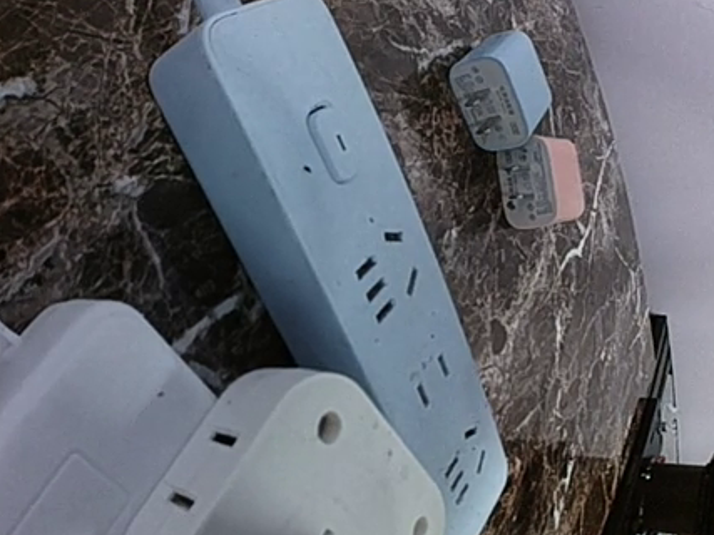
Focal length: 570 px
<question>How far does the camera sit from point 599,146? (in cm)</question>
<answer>40.8cm</answer>
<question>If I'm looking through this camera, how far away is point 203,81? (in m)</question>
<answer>0.112m</answer>
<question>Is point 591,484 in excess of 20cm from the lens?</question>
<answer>yes</answer>
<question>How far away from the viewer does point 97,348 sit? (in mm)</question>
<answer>82mm</answer>
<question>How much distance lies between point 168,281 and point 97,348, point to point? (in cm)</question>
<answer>4.6cm</answer>
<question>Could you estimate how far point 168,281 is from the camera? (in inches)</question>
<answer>5.0in</answer>
